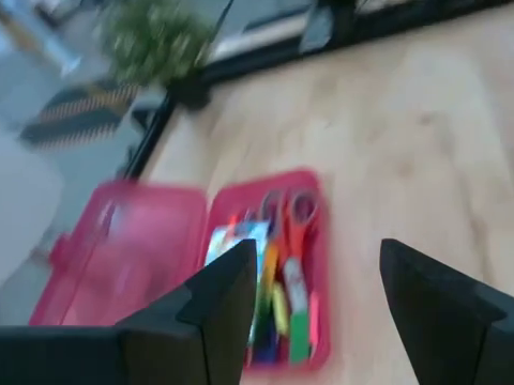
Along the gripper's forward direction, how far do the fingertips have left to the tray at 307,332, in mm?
152 millimetres
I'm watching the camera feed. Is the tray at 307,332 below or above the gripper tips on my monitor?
below
